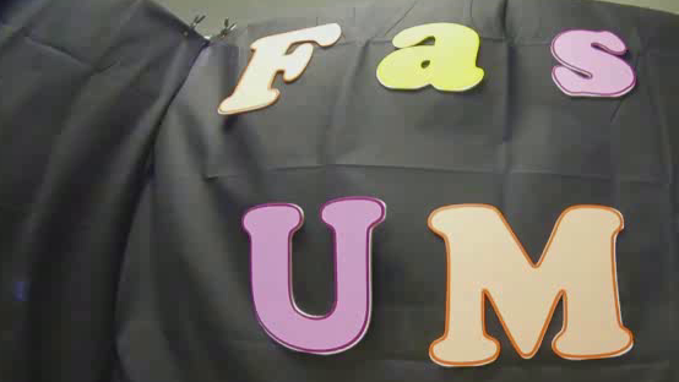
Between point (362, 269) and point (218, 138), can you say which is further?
point (218, 138)

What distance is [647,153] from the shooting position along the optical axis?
1.812ft

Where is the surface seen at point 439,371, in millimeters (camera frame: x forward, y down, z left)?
(545, 323, -146)

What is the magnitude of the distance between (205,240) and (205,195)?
0.360 ft

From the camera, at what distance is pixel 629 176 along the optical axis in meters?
0.549

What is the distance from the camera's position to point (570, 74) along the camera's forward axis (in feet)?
2.182

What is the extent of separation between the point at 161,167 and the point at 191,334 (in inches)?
17.44

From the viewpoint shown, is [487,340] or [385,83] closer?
[487,340]

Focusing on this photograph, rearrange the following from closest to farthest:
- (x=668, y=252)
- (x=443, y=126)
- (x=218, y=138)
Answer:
1. (x=668, y=252)
2. (x=443, y=126)
3. (x=218, y=138)

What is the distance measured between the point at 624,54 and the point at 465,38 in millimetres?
345

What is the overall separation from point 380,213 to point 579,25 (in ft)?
2.159

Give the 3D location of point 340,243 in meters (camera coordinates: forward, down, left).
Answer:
(0.652, 0.097, 0.000)

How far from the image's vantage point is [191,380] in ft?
2.431

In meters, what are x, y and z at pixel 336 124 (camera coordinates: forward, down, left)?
(0.776, -0.149, 0.013)

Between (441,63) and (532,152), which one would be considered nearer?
(532,152)

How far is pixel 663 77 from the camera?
1.936 feet

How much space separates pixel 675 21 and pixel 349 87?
31.79 inches

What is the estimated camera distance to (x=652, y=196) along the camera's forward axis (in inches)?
20.50

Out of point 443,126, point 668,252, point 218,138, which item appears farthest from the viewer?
point 218,138

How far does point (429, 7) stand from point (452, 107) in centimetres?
35.4

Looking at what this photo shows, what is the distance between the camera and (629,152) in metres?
0.565

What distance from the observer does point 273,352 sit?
2.212ft

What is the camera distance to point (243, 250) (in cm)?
75.4
